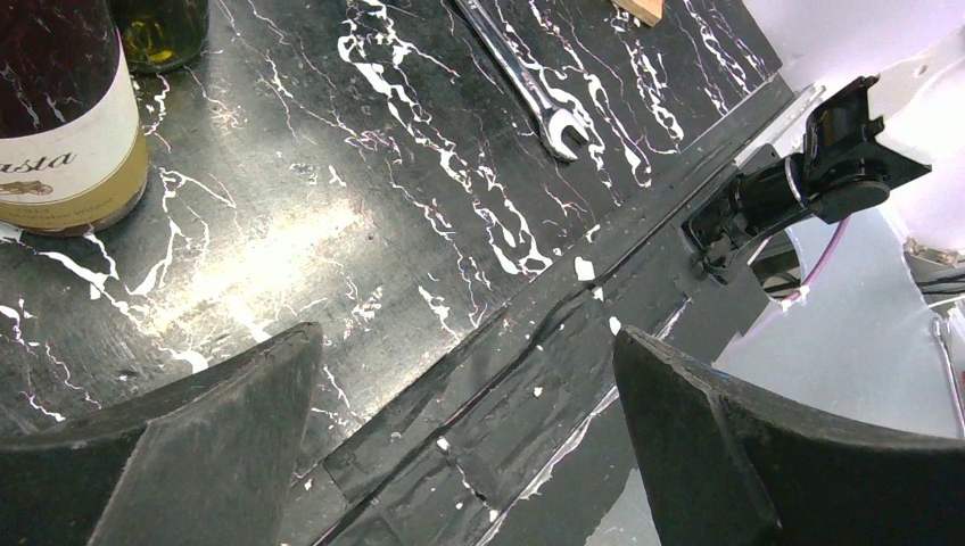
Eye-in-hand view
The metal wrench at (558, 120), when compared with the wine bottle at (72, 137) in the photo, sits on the right.
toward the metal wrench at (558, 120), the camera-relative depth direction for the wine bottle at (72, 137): farther
